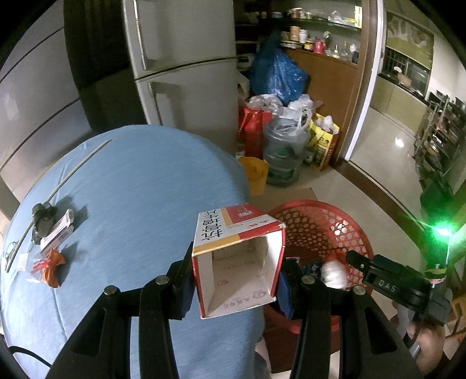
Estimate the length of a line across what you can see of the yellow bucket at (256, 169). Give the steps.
Real size ≈ 19.3 cm
Edge pixels: (251, 156), (263, 191)
Apparent size = √((263 - 251)² + (191 - 156)²) = 37 px
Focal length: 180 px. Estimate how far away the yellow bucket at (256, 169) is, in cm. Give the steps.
Distance = focal length · real size / apparent size = 180 · 19.3 / 37 = 93.9 cm
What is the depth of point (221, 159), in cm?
34.1
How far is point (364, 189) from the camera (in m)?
1.057
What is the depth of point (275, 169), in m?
0.996
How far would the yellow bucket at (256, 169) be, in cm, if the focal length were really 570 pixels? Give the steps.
Distance = focal length · real size / apparent size = 570 · 19.3 / 37 = 297.3 cm
